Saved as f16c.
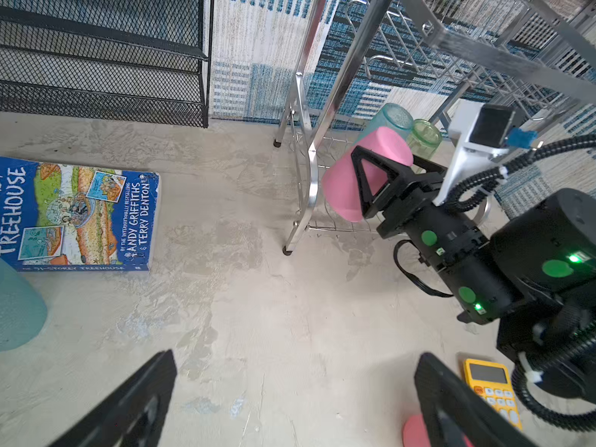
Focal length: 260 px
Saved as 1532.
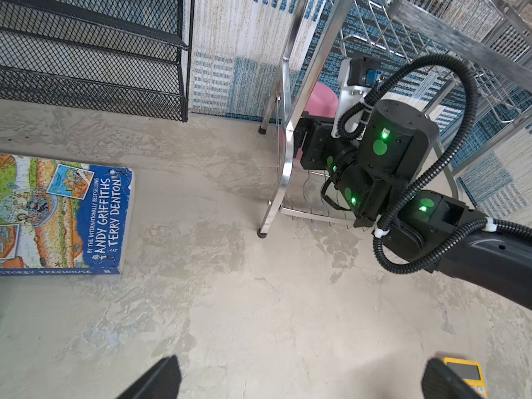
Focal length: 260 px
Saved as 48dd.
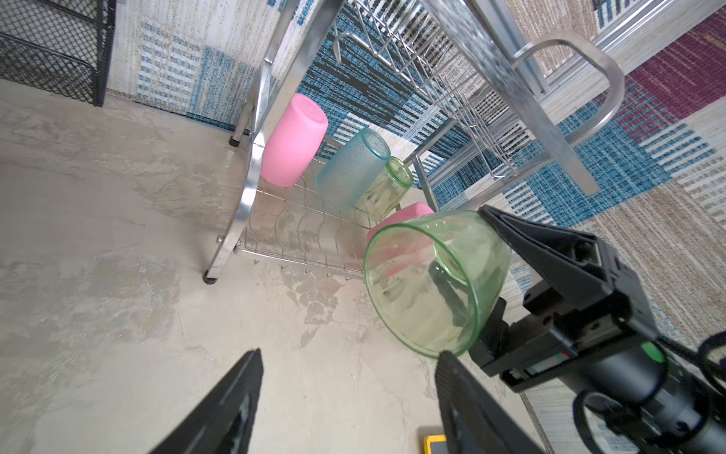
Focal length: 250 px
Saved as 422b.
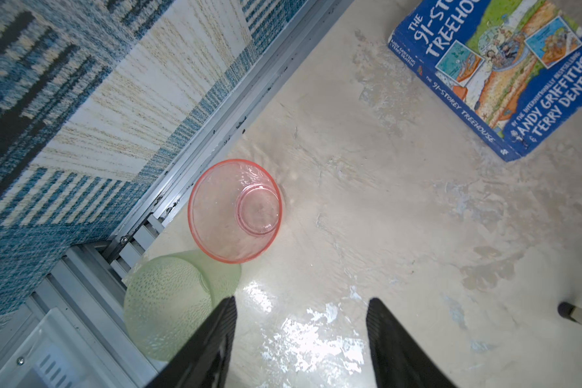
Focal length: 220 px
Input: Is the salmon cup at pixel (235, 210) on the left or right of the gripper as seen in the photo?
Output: left
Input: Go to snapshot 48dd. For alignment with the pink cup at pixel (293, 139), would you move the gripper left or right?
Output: left
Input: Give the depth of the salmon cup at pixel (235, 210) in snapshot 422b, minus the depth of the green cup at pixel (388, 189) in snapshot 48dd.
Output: -15.3 cm
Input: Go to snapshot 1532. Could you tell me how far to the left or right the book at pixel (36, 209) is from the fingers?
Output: 30.1 cm to the left
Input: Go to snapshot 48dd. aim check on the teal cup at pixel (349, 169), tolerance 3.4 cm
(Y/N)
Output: Y
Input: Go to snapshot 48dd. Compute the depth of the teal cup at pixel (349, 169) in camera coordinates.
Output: roughly 38.0 cm
